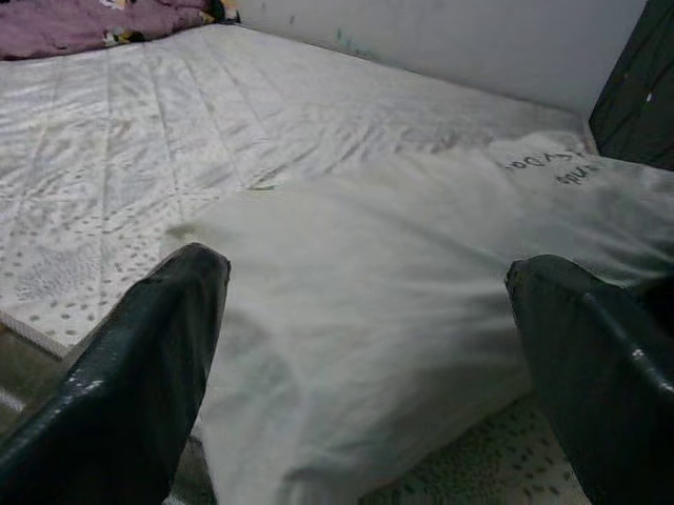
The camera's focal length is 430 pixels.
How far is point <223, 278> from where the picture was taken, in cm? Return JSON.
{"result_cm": 10.1}
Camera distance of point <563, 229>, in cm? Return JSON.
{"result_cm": 39.4}
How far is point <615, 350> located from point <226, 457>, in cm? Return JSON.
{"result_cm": 28.0}
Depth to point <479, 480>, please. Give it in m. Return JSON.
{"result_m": 0.340}
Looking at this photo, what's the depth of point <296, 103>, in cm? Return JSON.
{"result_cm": 101.0}
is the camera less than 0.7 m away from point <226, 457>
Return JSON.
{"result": true}
